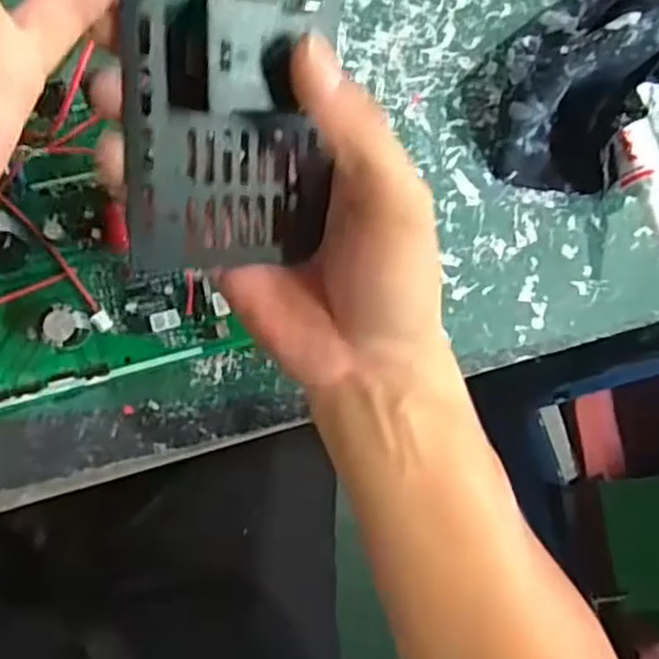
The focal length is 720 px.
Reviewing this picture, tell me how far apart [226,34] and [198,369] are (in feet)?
0.524

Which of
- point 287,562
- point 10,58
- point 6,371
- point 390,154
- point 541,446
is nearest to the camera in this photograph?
point 10,58

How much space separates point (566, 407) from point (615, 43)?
2.428ft

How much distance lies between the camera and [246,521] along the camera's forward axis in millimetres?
507

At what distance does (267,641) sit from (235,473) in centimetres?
11.0

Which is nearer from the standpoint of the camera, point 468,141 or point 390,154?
point 390,154

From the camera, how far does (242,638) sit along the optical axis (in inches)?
18.97

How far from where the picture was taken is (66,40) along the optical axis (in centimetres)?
20.3

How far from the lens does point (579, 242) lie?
14.50 inches

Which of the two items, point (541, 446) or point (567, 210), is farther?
point (541, 446)

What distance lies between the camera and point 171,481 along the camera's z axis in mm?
530

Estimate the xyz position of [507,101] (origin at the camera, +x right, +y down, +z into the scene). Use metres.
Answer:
(0.085, -0.109, 0.339)

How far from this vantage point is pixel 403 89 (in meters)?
0.355

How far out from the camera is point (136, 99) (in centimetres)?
22.1

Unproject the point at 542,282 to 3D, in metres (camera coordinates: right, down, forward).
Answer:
(0.108, -0.024, 0.365)

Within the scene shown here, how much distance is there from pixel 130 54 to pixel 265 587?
376 mm

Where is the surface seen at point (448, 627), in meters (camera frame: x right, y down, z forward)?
(0.050, 0.125, 0.310)

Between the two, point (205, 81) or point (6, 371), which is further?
point (6, 371)

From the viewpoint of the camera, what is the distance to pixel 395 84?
35.4 centimetres

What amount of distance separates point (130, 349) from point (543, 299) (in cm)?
20.4

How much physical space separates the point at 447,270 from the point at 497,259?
0.027 m

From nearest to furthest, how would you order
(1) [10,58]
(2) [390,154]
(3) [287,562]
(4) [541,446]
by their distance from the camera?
1. (1) [10,58]
2. (2) [390,154]
3. (3) [287,562]
4. (4) [541,446]

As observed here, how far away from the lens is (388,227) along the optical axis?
223 millimetres
